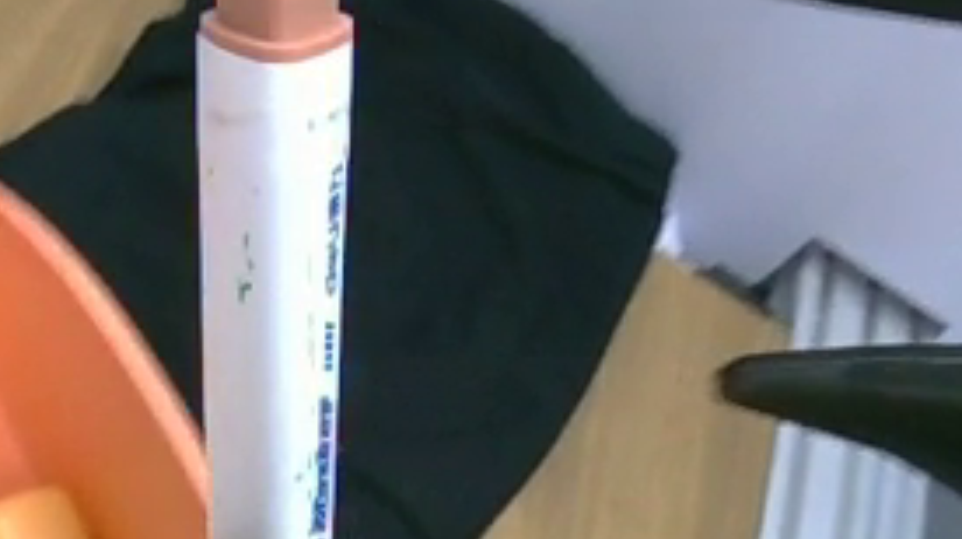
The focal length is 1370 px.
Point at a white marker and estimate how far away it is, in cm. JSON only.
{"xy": [274, 274], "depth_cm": 11.8}
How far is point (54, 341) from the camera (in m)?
0.24
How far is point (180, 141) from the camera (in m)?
0.53
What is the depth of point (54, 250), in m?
0.23
